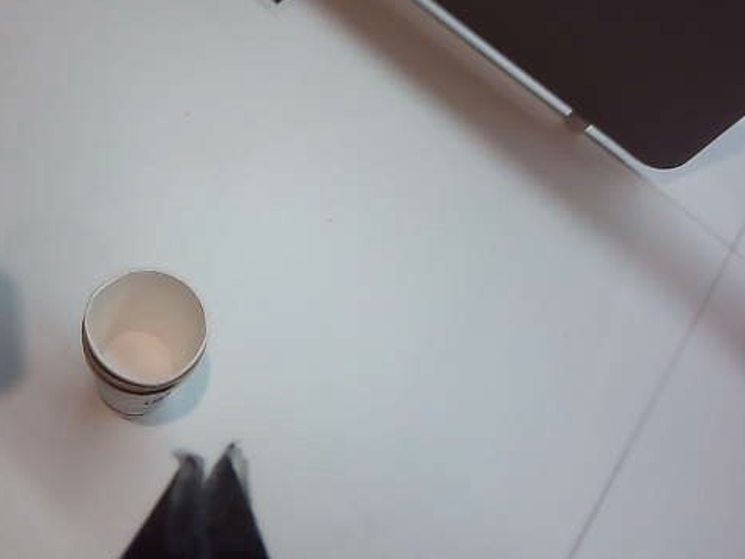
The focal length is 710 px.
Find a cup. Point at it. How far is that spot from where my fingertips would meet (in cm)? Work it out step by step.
Where the fingertips would meet: pixel (211, 462), depth ≈ 9.6 cm
Cup: pixel (145, 318), depth ≈ 50.5 cm
Ahead = object depth - fingertip depth = 50.5 - 9.6 = 40.9 cm
Right of the fingertips ≈ -8.5 cm
Down from the fingertips ≈ 5.8 cm
Distance = sqrt(ahead^2 + right^2 + down^2) = sqrt(40.9^2 + (-8.5)^2 + 5.8^2) = 42.2 cm
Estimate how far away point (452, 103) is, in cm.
75.1
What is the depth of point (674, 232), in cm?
72.8
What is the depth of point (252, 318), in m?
0.571
